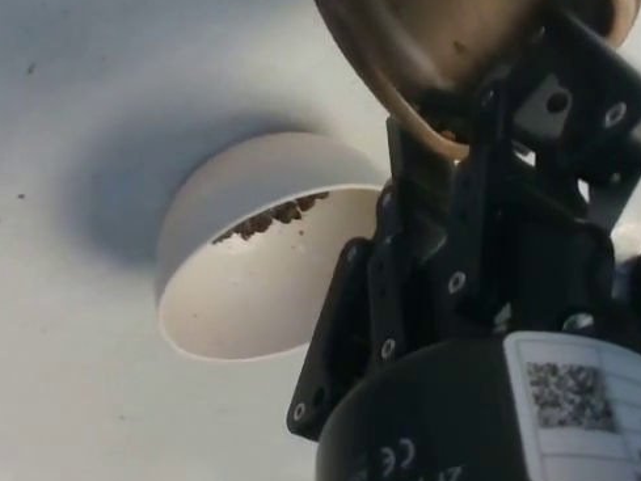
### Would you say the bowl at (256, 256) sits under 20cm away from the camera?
No

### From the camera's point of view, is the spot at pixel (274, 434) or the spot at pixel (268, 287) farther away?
The spot at pixel (274, 434)

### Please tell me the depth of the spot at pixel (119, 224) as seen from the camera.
35.5cm

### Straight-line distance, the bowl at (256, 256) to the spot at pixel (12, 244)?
11.0cm

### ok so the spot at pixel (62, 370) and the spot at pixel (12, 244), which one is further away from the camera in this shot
The spot at pixel (62, 370)

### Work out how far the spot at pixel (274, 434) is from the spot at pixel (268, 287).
25.2cm

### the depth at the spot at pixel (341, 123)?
35.8cm

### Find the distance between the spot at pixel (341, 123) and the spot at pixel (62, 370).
20.3cm

